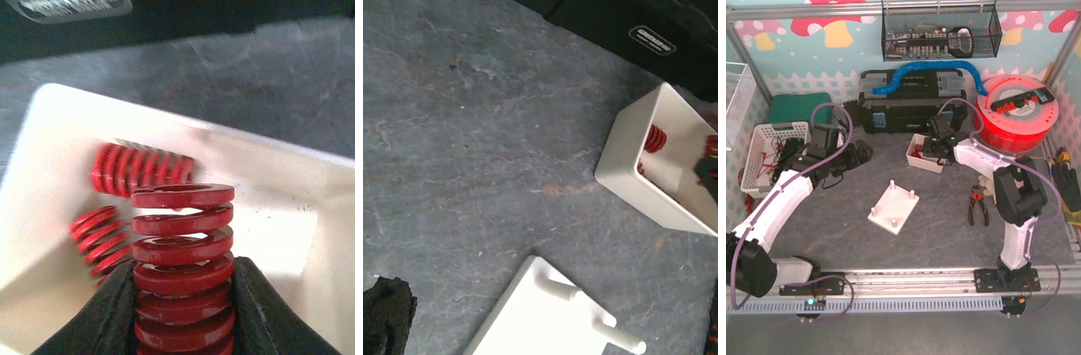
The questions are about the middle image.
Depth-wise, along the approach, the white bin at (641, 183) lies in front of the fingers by 20.8 centimeters.
